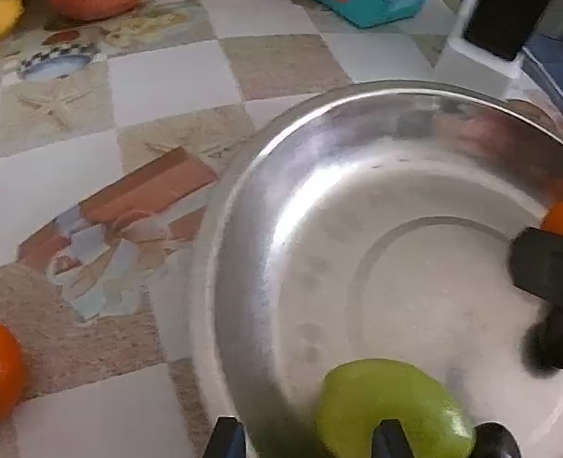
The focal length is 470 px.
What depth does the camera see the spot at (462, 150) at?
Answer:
approx. 0.232 meters
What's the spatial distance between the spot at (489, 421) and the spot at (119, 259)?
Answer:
approx. 0.168 meters
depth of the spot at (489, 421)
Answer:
approx. 0.166 meters
